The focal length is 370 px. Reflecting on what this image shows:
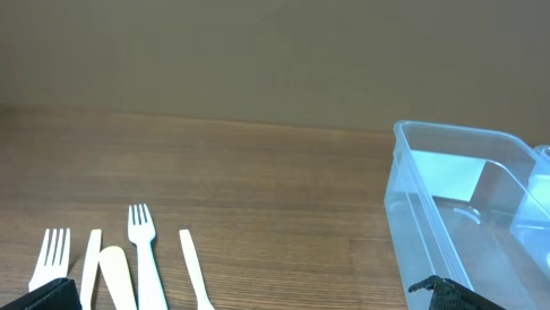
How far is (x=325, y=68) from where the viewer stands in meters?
0.581

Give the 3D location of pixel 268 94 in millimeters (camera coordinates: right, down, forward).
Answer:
(-11, -98, 602)

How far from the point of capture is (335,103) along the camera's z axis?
1.998ft

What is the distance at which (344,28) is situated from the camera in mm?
551

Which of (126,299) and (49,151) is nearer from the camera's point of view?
(126,299)

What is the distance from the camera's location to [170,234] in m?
0.359

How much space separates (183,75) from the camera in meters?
0.588

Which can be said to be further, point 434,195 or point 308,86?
point 308,86

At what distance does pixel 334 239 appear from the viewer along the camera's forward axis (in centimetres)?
37.9

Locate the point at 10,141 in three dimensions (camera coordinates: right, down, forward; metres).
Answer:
(-0.371, -0.019, 0.494)

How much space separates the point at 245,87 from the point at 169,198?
0.831ft

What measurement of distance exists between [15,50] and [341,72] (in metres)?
0.521

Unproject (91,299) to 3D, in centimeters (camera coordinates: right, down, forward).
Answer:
(-14.6, 11.4, 27.9)

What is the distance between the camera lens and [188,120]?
1.995 ft

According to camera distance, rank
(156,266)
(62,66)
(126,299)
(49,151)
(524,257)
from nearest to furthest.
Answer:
(126,299)
(156,266)
(524,257)
(49,151)
(62,66)

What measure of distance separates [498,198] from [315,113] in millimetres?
293

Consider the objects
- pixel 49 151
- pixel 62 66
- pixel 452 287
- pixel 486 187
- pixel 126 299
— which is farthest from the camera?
pixel 62 66

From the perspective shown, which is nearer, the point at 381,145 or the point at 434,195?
the point at 434,195

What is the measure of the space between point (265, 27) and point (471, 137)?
0.318 m

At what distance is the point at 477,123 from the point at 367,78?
0.205 metres

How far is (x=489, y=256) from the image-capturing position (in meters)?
0.375

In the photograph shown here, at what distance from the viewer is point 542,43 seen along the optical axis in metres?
0.560

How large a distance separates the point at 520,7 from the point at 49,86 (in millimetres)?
731
